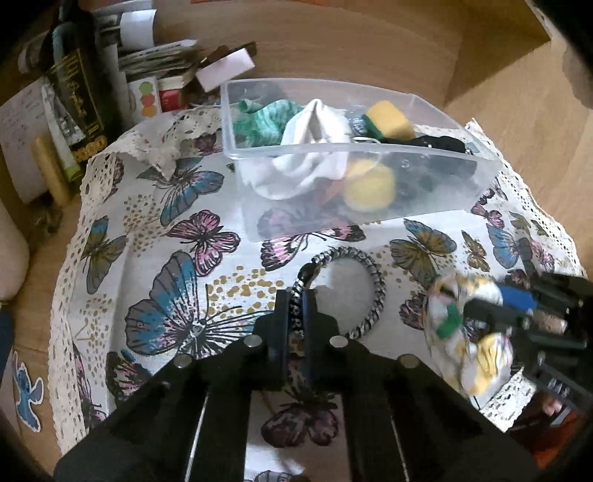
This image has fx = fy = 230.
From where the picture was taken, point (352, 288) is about 5.5 in away.
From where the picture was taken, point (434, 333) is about 4.5 in away.
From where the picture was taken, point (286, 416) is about 3.4 in away.
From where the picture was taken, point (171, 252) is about 5.3 in away.
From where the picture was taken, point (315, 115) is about 5.8 in away.
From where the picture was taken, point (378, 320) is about 5.0 in away.
